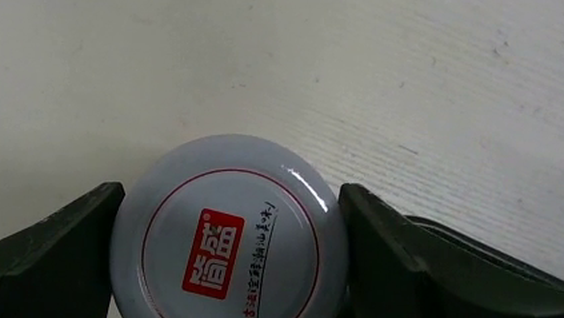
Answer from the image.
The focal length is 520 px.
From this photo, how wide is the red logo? approx. 10 millimeters
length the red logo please approx. 19 millimeters
